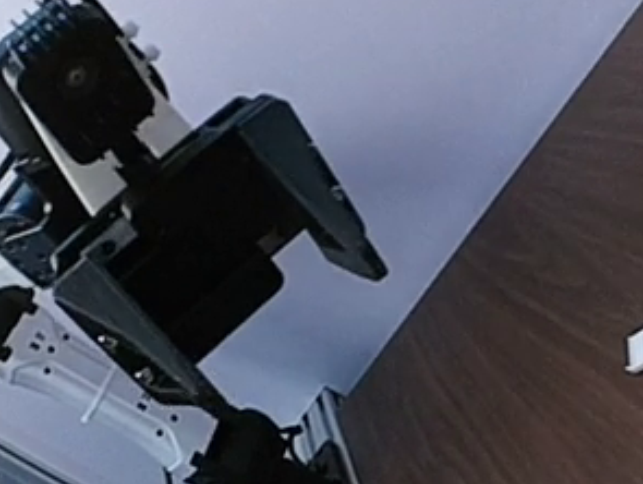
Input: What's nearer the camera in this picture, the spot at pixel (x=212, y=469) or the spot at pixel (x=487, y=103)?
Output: The spot at pixel (x=212, y=469), it seems.
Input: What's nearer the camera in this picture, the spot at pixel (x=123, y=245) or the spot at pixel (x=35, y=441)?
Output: The spot at pixel (x=123, y=245), it seems.
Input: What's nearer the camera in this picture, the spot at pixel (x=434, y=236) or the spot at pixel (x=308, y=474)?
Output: The spot at pixel (x=308, y=474), it seems.
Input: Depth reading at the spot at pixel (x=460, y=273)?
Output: I'd estimate 752mm.
